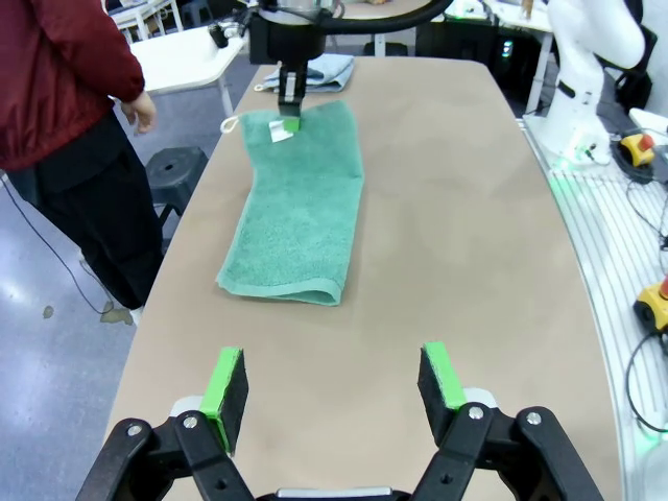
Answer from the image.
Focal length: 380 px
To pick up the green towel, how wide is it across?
172 millimetres
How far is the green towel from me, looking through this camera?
553 millimetres
